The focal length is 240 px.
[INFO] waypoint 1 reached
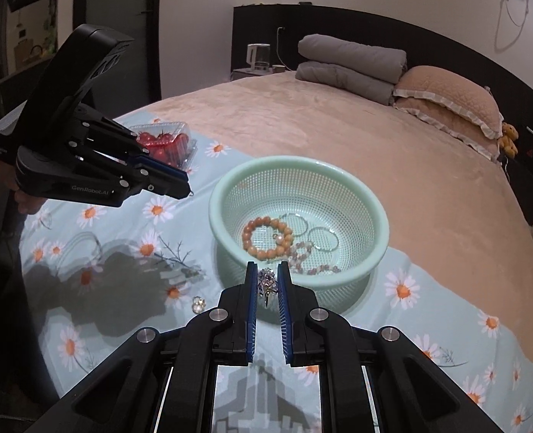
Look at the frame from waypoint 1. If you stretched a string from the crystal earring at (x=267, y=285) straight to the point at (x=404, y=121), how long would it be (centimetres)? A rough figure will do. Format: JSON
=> {"result_cm": 107}
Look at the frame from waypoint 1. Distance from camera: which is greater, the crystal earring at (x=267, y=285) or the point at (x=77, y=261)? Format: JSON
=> {"result": "point at (x=77, y=261)"}
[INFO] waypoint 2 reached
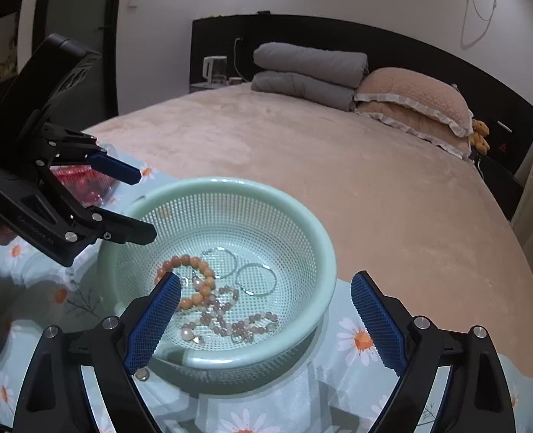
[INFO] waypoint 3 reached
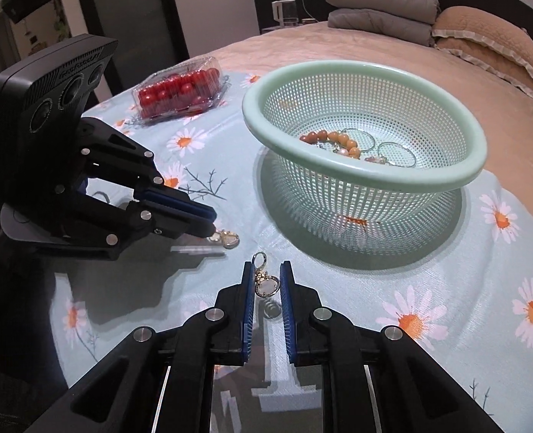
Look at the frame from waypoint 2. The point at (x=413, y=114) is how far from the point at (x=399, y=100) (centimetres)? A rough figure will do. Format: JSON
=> {"result_cm": 11}
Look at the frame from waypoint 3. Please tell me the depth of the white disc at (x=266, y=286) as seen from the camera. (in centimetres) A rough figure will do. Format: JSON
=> {"result_cm": 12}
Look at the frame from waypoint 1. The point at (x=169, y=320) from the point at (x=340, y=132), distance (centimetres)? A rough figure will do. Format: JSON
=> {"result_cm": 62}
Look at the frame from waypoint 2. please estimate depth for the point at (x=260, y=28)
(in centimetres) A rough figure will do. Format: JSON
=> {"result_cm": 142}
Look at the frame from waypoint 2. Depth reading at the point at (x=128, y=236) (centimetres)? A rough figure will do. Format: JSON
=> {"result_cm": 14}
